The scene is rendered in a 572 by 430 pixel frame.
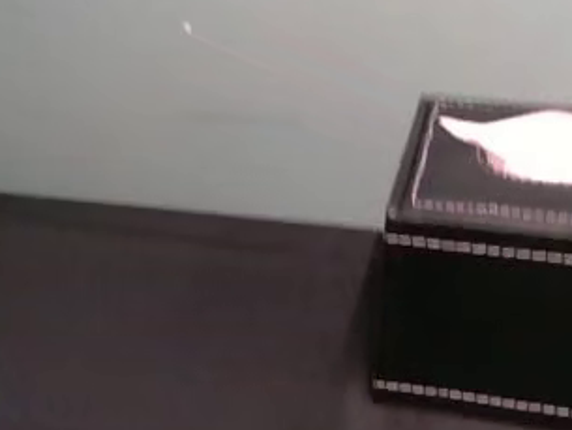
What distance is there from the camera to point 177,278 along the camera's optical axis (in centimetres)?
40.9

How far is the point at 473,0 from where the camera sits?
622 mm

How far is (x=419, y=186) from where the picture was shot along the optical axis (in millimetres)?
292

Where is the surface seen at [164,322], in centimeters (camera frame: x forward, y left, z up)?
(37.6, 6.2, -5.5)

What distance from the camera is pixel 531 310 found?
279 millimetres

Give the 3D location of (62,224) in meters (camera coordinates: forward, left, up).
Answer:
(0.463, 0.139, -0.006)

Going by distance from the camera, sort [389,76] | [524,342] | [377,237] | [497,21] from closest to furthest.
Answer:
[524,342] → [377,237] → [497,21] → [389,76]

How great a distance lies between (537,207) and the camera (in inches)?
10.91

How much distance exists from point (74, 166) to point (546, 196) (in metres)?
0.617

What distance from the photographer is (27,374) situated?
342 mm

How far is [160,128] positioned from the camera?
2.480 feet

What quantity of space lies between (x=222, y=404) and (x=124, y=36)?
0.486 m

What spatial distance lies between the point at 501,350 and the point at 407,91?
1.366 feet

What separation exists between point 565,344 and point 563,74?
1.338 feet

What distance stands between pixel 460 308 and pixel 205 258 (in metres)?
0.182

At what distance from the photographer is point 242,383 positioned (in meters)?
0.334

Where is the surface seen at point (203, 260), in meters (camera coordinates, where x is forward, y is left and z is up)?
(0.425, 0.047, -0.026)

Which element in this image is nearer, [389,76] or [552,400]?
[552,400]

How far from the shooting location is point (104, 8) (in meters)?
0.710

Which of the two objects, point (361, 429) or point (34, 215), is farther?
point (34, 215)

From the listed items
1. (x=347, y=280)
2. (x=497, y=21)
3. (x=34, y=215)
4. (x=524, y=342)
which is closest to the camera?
(x=524, y=342)

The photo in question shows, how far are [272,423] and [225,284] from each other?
4.28 inches
